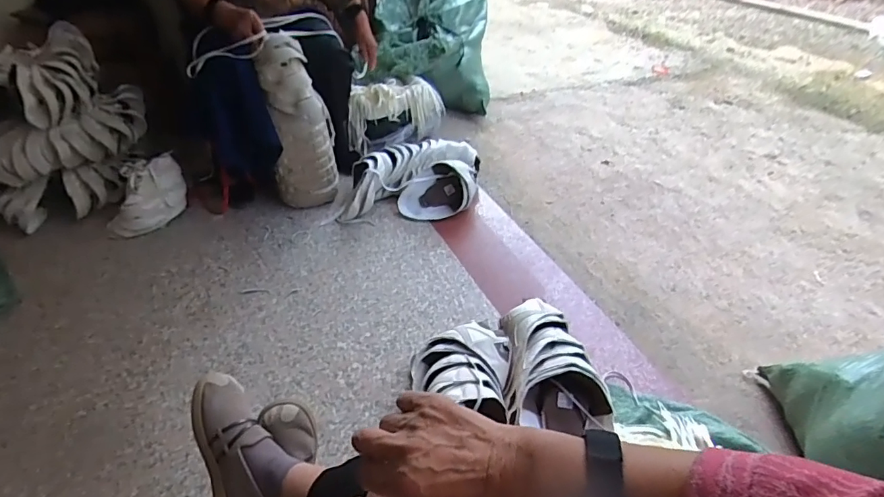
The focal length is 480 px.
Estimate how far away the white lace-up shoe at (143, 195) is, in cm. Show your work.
Edge pixels: (141, 159), (141, 235)
Real size across the view ~ 21.3 cm
Size in pixels = 235 - 159 = 76 px
Depth = focal length * real size / size in pixels = 480 * 21.3 / 76 = 134.5 cm
